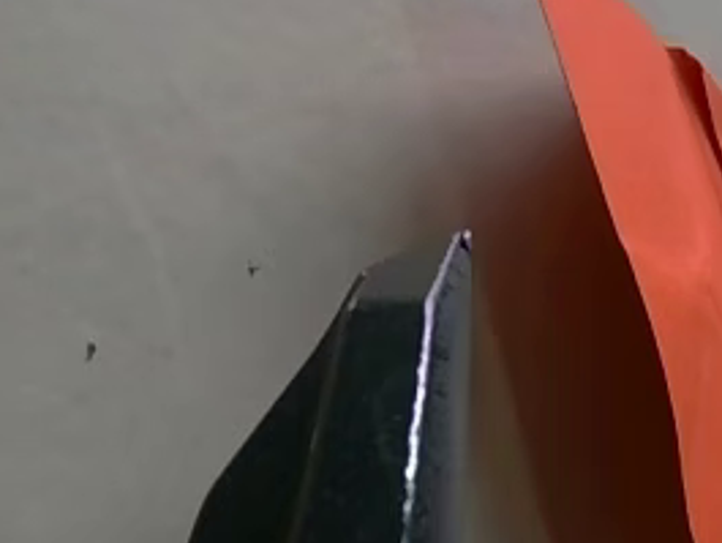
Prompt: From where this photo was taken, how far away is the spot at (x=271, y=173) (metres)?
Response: 0.15 m

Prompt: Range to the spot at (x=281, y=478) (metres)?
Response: 0.07 m

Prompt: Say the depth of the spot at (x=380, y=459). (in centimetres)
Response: 7 cm

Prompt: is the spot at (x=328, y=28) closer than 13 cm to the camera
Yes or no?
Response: No

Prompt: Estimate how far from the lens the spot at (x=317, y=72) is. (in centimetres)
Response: 16 cm

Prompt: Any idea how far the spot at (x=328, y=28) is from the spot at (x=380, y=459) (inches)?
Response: 4 in

